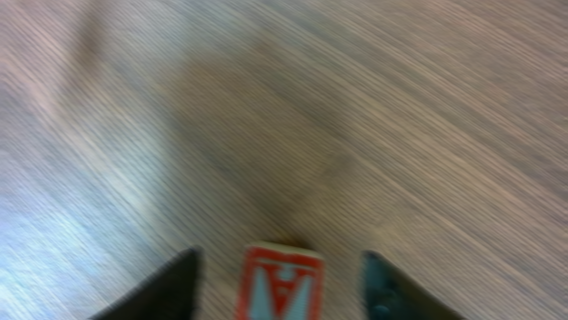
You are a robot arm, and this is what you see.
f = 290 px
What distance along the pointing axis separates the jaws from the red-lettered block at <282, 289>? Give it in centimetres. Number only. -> 0.7
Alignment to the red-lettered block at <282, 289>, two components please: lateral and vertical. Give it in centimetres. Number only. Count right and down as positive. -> +0.1, +1.9
